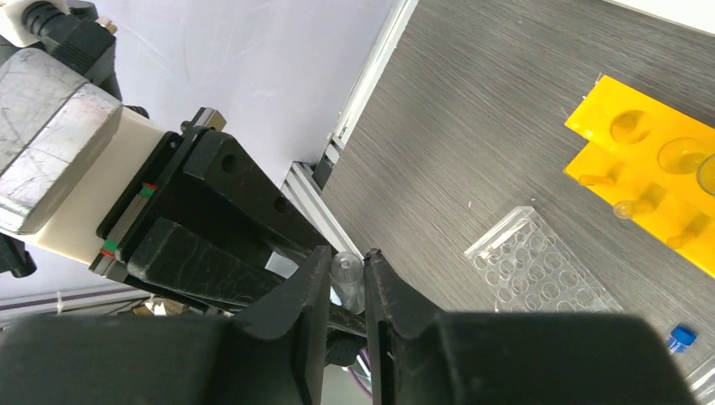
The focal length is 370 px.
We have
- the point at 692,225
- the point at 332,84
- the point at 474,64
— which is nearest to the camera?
the point at 692,225

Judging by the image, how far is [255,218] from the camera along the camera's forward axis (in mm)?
157

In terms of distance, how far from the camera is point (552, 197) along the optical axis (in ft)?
1.14

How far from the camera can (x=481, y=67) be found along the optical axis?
397 millimetres

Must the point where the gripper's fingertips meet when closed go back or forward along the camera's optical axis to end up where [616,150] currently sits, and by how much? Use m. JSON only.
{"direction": "forward", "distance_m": 0.085}

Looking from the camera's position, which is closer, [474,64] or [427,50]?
[474,64]

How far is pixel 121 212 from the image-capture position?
136 mm

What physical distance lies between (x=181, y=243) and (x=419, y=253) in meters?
0.37

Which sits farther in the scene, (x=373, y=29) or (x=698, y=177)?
(x=373, y=29)

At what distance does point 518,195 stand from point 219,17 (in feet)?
1.31

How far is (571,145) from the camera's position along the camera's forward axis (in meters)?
0.33

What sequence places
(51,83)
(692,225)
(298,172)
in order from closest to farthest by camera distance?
(51,83), (692,225), (298,172)

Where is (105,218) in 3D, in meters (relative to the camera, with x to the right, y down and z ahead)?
(-0.091, 0.004, 0.134)

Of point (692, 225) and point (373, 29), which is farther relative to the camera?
point (373, 29)

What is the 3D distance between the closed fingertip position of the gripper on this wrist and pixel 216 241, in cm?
5.8

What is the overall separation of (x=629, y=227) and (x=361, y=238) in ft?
1.07

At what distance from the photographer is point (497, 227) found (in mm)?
385

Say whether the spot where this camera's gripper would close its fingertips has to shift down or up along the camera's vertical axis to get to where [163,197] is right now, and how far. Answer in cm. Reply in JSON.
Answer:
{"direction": "up", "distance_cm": 2.2}

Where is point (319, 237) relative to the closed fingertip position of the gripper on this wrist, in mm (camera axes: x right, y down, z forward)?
(-13, -3, 30)

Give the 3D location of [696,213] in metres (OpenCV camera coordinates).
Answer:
(0.249, 0.005, 0.262)

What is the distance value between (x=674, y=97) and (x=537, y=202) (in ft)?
0.43

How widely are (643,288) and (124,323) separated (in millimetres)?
374

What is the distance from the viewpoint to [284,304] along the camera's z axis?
0.274 feet

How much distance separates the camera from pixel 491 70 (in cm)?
38.8

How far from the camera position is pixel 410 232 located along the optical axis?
0.48 meters

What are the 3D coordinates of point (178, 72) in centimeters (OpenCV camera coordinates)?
(-22.0, -16.9, 45.7)

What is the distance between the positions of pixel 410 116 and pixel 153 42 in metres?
0.32
